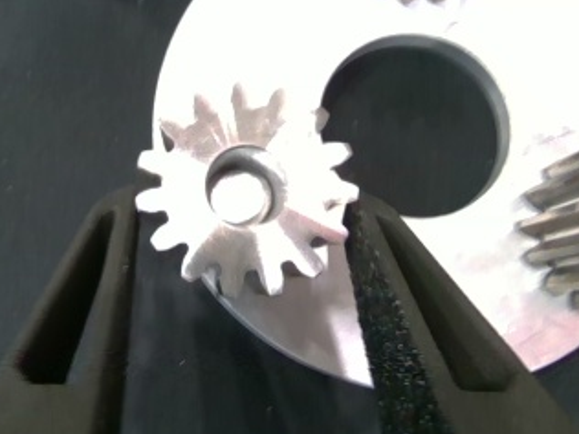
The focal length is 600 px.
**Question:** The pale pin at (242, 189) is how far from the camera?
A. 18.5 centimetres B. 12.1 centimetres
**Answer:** B.

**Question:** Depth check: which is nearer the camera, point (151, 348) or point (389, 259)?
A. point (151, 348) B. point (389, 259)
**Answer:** B.

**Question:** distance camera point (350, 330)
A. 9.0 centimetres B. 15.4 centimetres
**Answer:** B.

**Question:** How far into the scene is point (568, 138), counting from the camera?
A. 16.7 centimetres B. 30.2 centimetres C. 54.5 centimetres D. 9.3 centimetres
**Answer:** A.

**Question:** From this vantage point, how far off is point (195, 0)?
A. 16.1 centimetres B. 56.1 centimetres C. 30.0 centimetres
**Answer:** A.

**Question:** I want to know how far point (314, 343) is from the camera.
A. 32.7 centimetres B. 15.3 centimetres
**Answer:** B.

